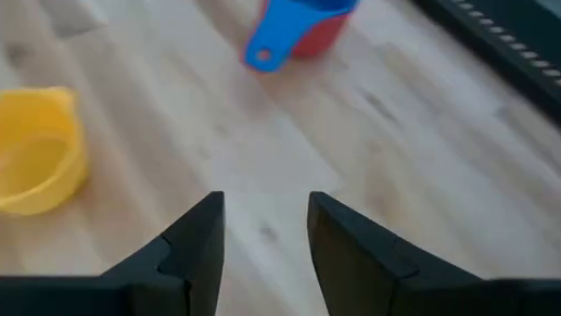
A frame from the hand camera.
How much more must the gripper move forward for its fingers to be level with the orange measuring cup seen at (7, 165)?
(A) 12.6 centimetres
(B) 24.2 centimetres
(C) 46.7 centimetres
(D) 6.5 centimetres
(A)
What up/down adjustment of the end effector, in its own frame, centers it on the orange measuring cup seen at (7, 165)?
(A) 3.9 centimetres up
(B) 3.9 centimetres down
(B)
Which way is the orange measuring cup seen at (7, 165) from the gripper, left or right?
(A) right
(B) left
(B)
